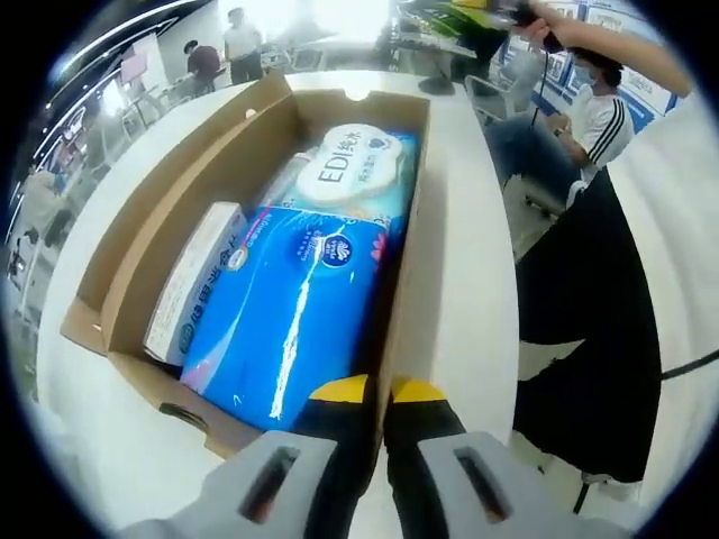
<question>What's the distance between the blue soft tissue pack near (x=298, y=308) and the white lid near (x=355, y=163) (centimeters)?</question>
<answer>Around 11.6 cm</answer>
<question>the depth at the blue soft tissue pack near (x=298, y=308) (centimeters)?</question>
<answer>Around 11.4 cm</answer>
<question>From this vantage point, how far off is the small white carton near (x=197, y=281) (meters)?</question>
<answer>Around 0.115 m</answer>
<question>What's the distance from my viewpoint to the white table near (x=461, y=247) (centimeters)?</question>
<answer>Around 21.1 cm</answer>
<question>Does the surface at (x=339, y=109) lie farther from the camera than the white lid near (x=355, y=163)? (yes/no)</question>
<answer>Yes</answer>
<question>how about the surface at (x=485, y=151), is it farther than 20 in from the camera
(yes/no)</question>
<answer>No</answer>
